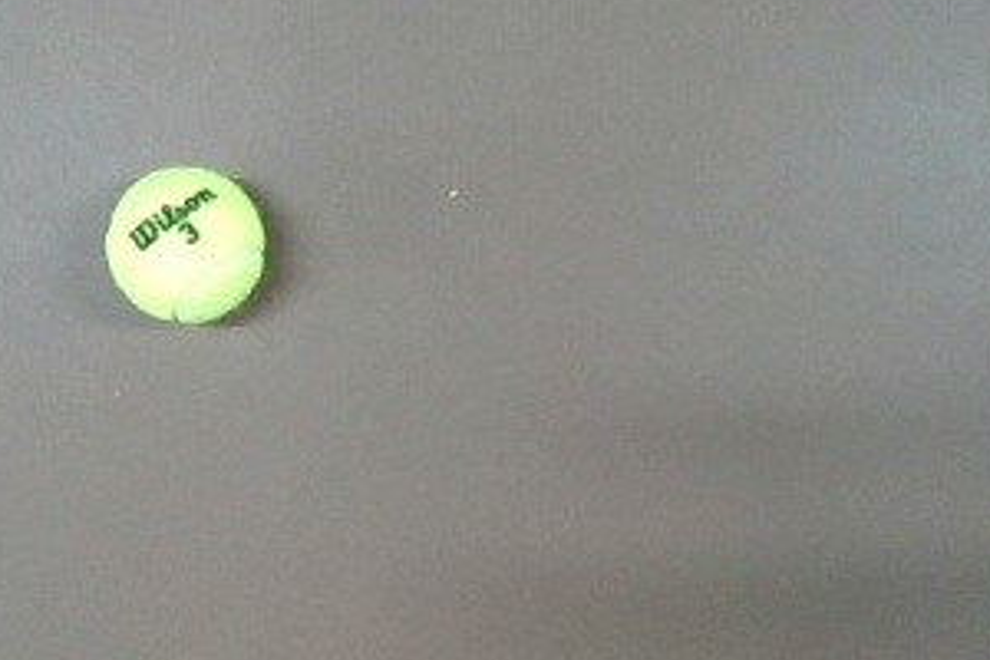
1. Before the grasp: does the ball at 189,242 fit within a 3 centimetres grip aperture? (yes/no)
No.
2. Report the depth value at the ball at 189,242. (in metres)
Depth: 0.538 metres.
